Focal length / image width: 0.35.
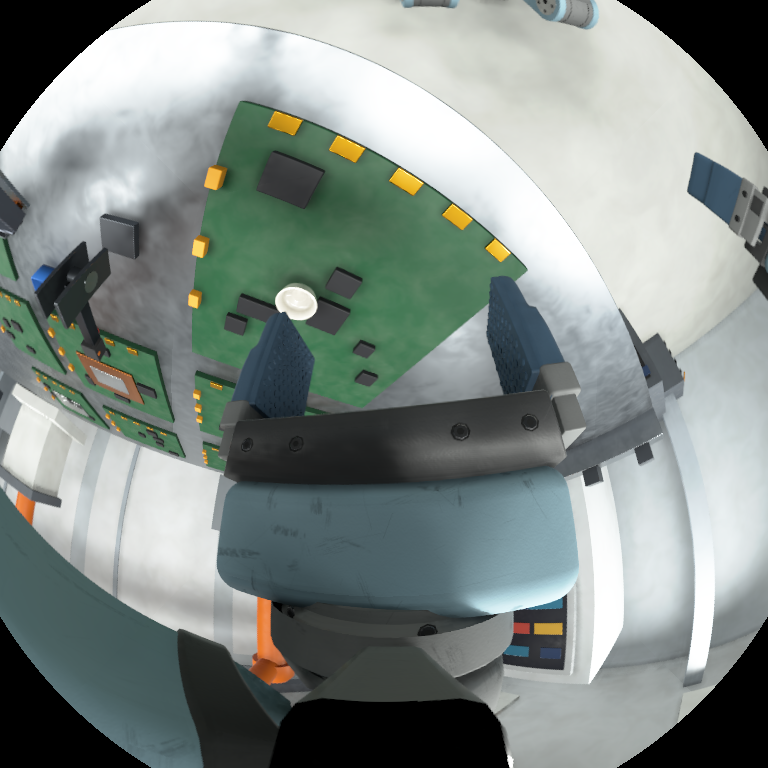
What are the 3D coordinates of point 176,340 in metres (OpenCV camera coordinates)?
(-0.470, -0.099, 0.482)

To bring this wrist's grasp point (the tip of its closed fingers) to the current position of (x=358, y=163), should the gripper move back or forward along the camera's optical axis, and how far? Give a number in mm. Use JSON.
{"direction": "forward", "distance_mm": 101}

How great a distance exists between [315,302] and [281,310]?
55 millimetres

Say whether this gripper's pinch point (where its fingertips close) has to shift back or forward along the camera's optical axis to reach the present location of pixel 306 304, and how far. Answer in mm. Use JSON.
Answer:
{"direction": "forward", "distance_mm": 246}

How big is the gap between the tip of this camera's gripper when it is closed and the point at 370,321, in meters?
0.321

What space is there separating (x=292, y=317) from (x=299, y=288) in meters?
0.056

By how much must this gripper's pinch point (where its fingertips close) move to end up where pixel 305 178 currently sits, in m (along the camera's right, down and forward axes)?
(-0.090, -0.197, 0.103)

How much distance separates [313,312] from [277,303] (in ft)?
0.175

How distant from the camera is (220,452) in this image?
0.082 meters

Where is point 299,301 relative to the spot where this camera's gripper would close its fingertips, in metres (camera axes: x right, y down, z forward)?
(-0.127, -0.091, 0.244)

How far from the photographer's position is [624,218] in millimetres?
831

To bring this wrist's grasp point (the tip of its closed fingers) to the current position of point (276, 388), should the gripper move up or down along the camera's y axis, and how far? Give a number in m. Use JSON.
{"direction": "down", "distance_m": 0.032}

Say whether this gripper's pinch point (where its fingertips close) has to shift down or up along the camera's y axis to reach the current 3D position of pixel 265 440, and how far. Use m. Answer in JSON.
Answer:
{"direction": "down", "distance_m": 0.047}

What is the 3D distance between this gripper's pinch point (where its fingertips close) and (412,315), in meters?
0.313

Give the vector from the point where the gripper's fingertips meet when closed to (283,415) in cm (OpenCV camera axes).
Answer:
(-4.7, 4.4, -1.7)

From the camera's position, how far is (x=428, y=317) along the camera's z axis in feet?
1.411

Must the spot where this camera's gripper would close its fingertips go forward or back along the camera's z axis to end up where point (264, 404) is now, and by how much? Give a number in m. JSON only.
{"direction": "back", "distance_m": 0.030}

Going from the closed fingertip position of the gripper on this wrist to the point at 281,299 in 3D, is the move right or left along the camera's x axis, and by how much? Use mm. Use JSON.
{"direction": "left", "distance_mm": 149}

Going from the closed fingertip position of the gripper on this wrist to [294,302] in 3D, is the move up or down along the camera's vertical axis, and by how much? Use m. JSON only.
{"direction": "up", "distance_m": 0.089}

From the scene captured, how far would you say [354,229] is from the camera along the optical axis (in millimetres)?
302
